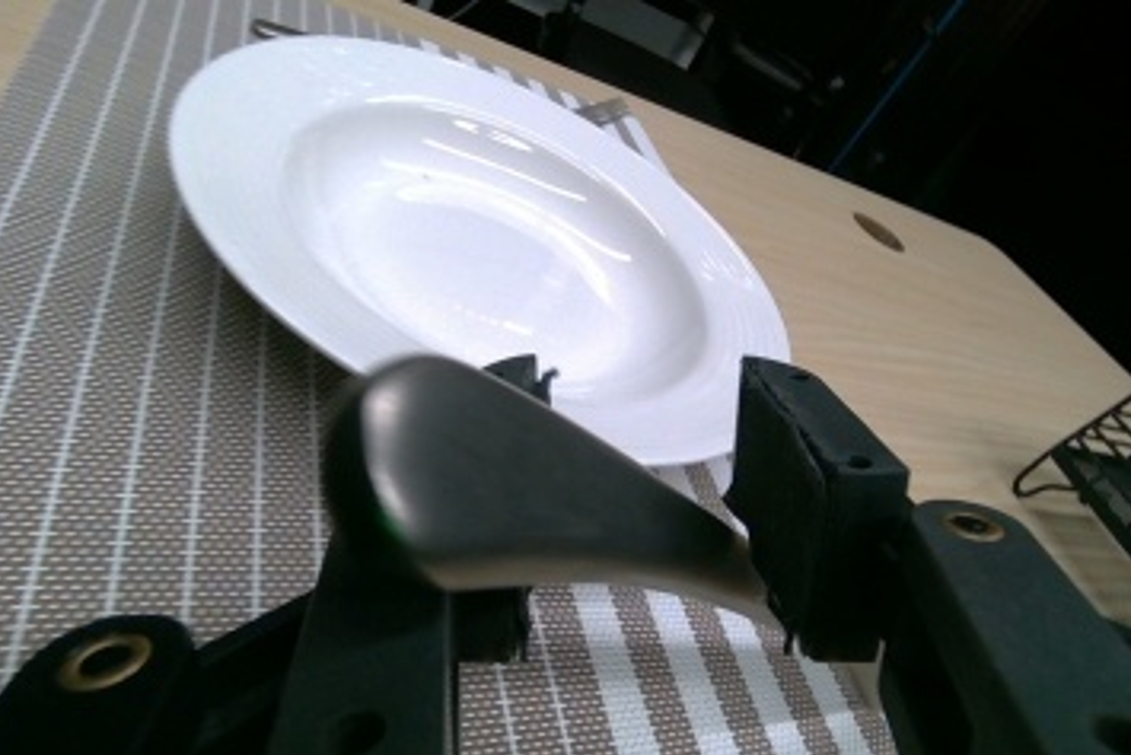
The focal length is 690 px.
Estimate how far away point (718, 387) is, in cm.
22.5
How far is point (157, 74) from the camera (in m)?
0.25
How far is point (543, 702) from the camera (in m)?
0.16
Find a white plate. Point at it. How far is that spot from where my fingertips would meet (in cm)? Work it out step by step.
Where the fingertips would meet: at (642, 428), depth ≈ 11.4 cm
White plate: at (425, 215), depth ≈ 26.1 cm
Ahead = object depth - fingertip depth = 26.1 - 11.4 = 14.7 cm
Right of the fingertips ≈ -6.9 cm
Down from the fingertips ≈ -7.1 cm
Distance = √(ahead² + right² + down²) = √(14.7² + (-6.9)² + (-7.1)²) = 17.7 cm
